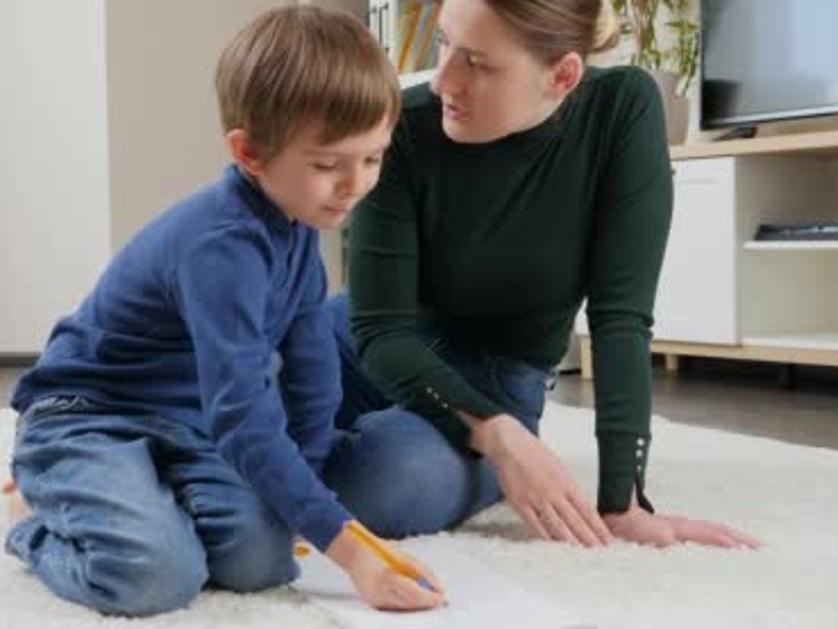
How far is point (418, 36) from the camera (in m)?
3.348
